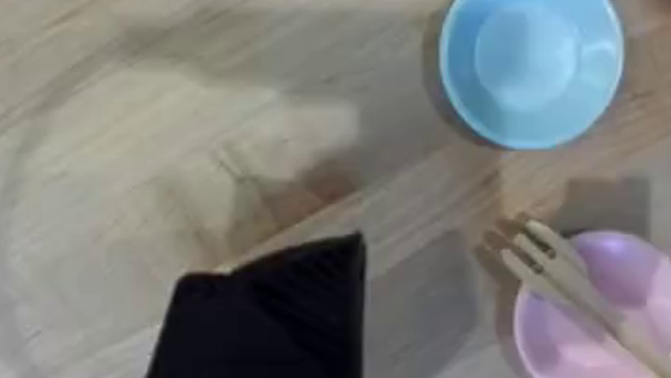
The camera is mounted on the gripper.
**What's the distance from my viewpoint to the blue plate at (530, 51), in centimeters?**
29.5 cm from the camera.

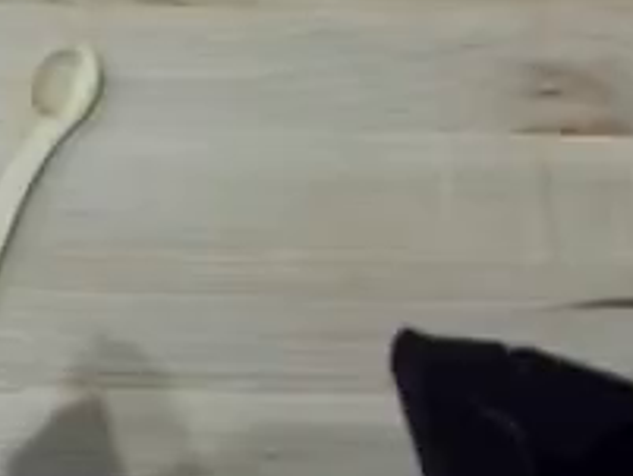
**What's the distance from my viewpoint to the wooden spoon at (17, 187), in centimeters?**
38.3 cm from the camera.

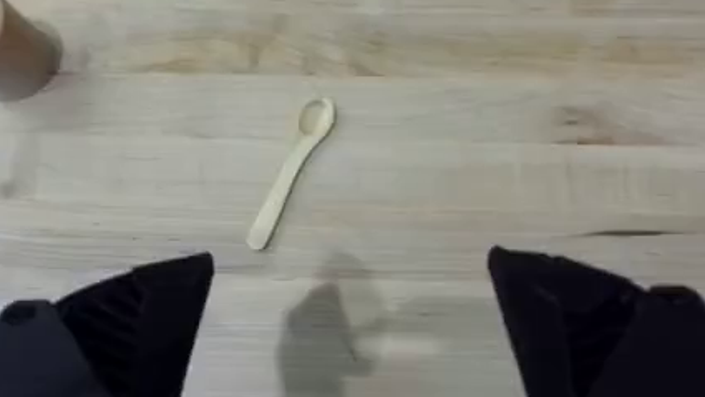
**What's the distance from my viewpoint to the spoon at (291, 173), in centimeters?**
39.4 cm from the camera.

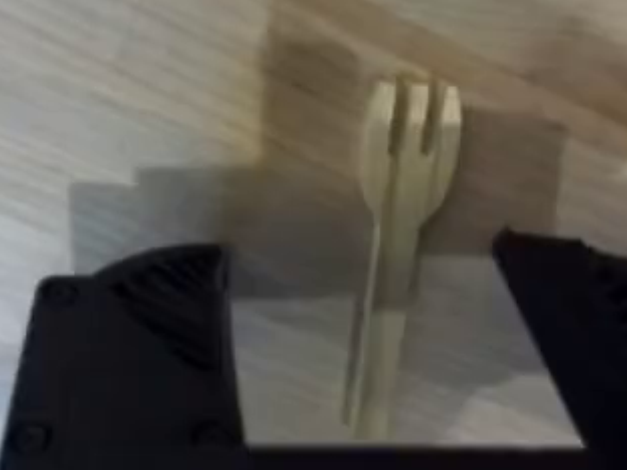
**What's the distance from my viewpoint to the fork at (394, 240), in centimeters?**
21.4 cm from the camera.

